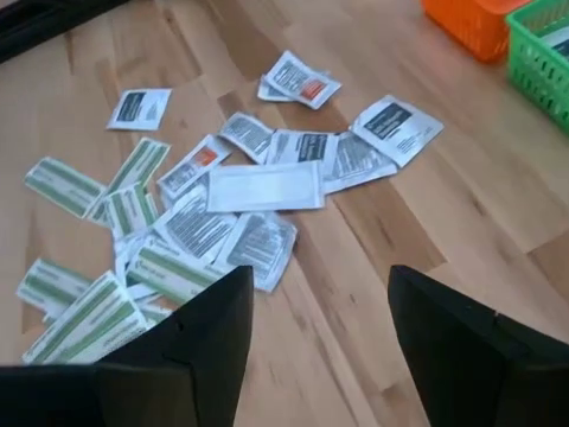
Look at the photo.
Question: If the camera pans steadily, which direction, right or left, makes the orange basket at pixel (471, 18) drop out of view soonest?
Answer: left

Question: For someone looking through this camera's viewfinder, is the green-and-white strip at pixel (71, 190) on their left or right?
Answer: left

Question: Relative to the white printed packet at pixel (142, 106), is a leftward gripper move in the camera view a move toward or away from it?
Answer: toward

